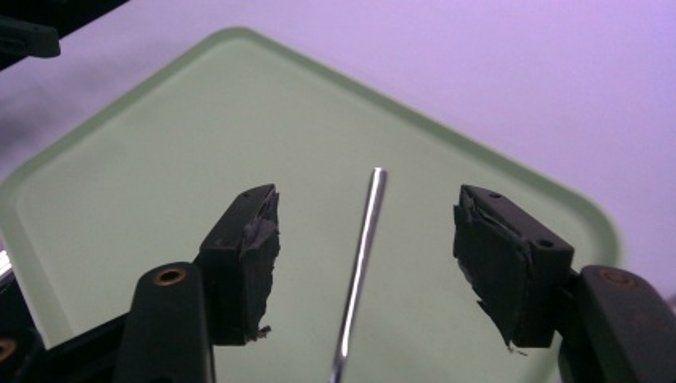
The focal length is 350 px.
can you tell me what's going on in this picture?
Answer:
two black gripper fingers with worn, tattered pads are open over a pale green tray. a thin, shiny metal object lies between them, running off the bottom of the view. the area around the tray looks light purple.
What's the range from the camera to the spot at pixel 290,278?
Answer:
8.4 inches
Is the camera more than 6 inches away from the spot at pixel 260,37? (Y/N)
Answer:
Y
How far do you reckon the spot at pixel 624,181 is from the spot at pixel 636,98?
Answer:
2.9 inches
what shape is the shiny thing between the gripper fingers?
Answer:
it's long, thin and straight, like a rod.
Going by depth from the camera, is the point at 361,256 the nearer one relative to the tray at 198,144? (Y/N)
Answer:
Y
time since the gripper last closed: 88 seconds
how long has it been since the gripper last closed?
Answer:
88 seconds
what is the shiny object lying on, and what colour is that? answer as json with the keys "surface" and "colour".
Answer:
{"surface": "tray", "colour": "pale green"}
